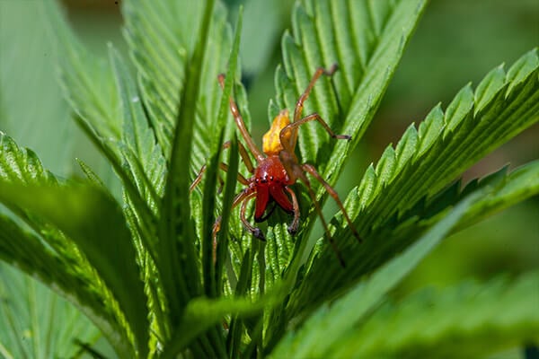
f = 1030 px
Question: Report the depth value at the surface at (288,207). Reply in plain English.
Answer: The surface at (288,207) appears at a camera distance of 12.9 cm.

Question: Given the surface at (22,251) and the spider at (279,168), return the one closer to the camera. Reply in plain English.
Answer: Between the surface at (22,251) and the spider at (279,168), the lens is nearest to the surface at (22,251).

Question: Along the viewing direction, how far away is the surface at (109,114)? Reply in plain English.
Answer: The estimated depth of the surface at (109,114) from the camera is 13.5 cm.

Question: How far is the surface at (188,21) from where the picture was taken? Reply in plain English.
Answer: The distance from the camera to the surface at (188,21) is 14.3 cm.

